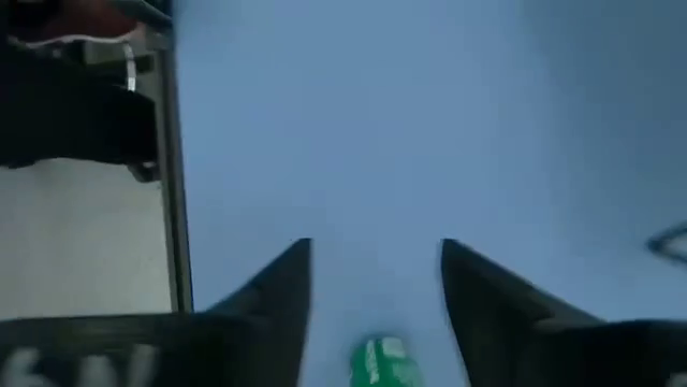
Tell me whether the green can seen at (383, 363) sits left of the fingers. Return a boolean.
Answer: False
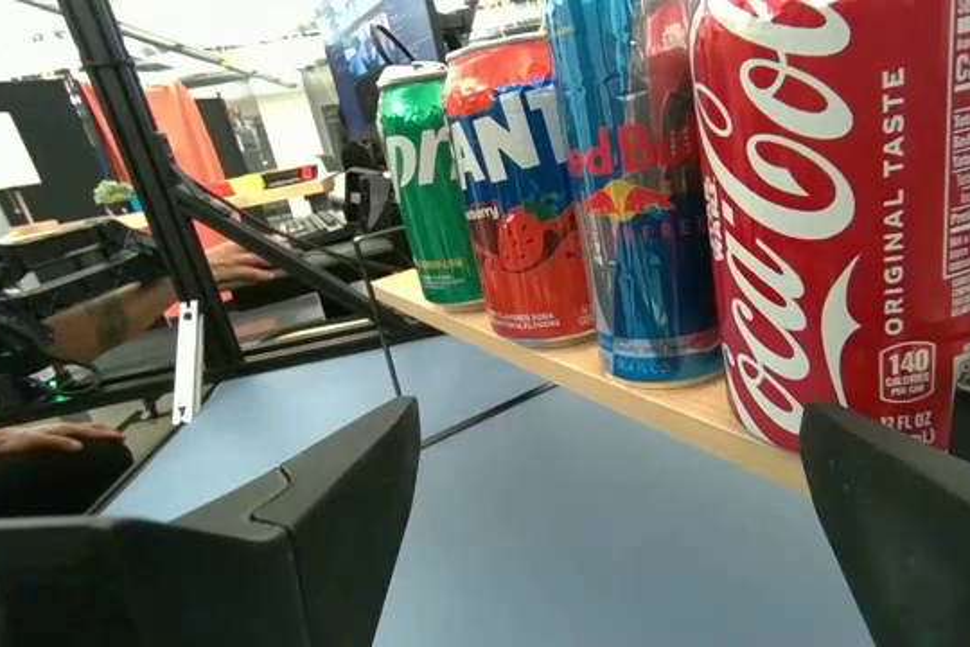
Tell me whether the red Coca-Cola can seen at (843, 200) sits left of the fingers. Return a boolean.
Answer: False
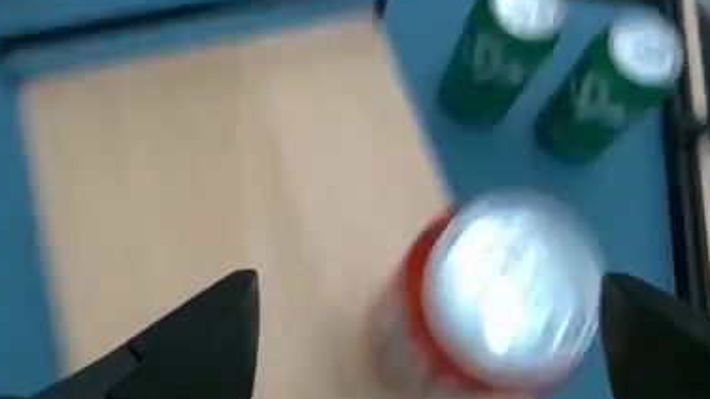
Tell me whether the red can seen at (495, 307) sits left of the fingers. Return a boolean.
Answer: False
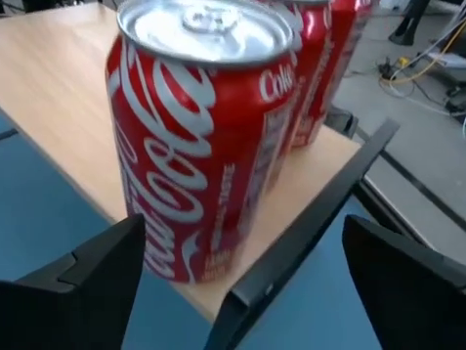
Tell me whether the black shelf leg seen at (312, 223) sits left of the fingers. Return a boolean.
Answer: False
